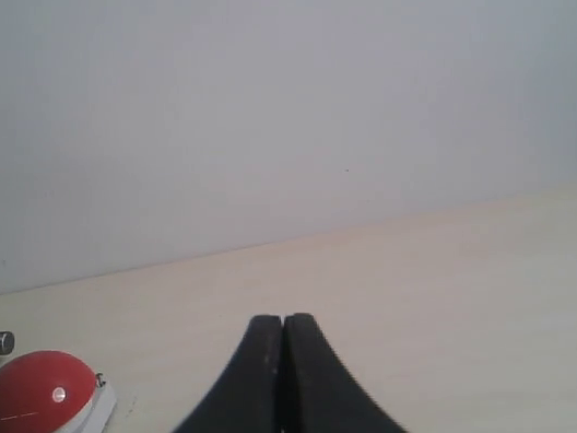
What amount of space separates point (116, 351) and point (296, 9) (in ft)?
1.37

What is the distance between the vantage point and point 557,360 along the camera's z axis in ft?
1.42

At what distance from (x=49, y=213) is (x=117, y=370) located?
10.84 inches

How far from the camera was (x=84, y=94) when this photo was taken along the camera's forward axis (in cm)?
63.9

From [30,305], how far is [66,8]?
36.6cm

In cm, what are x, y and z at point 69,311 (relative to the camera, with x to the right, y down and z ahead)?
(-26.6, 11.5, 65.4)

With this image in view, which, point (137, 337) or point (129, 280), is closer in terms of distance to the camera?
point (137, 337)

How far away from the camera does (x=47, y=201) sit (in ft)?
2.28

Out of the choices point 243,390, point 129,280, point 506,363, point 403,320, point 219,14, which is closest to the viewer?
point 243,390

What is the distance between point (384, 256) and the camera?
635 millimetres

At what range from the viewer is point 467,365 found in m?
0.44

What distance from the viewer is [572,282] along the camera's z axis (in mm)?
523

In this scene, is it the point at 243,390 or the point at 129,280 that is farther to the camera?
the point at 129,280

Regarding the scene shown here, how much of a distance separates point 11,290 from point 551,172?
74.3 centimetres

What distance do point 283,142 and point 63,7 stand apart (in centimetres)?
29.2

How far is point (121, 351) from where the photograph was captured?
0.55m

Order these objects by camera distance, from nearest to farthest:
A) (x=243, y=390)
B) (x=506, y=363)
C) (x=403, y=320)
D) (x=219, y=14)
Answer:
(x=243, y=390) < (x=506, y=363) < (x=403, y=320) < (x=219, y=14)

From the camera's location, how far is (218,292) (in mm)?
628

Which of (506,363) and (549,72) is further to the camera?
(549,72)

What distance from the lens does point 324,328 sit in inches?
20.63

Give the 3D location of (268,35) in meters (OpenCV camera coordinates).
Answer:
(-0.023, -0.208, 0.614)

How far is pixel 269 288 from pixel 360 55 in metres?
0.29

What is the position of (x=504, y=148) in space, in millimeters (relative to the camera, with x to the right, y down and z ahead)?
(274, -87, 694)
